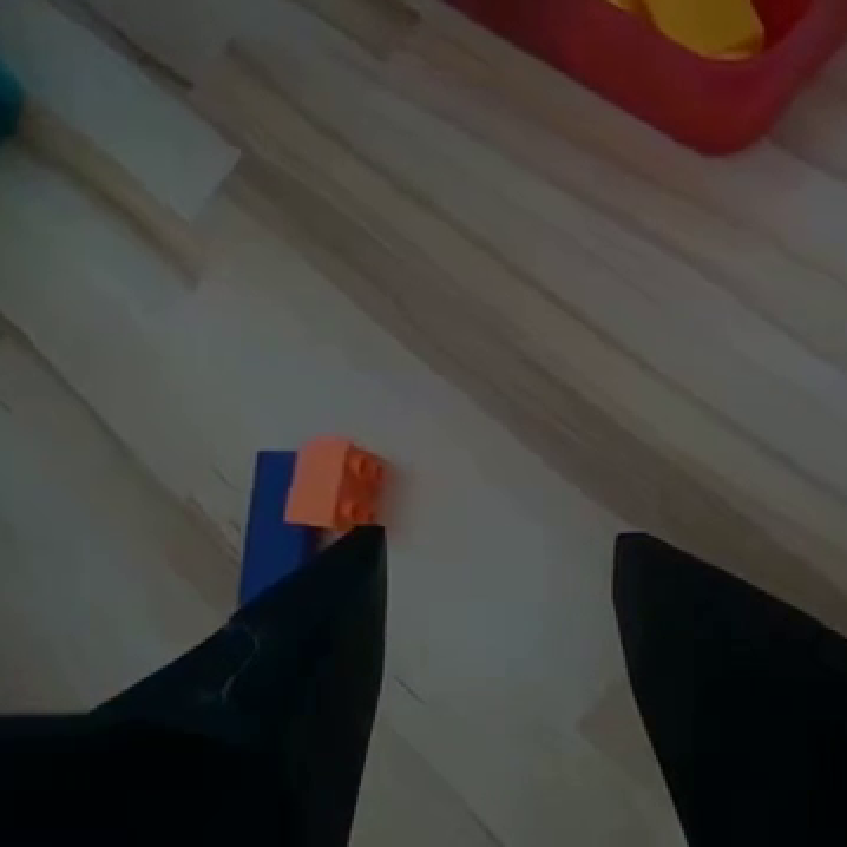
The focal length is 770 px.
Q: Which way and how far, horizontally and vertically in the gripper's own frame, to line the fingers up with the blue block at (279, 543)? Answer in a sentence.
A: To line the gripper up with the blue block at (279, 543) in its own frame, it should move 7.0 cm left and 8.7 cm down.
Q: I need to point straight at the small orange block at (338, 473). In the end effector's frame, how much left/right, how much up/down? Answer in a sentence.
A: Aligning the claw with the small orange block at (338, 473) in gripper coordinates takes 4.5 cm left and 5.5 cm down.
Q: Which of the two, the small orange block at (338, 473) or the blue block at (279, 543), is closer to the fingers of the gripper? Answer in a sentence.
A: When the small orange block at (338, 473) and the blue block at (279, 543) are compared by distance to the fingertips, the closer is the small orange block.
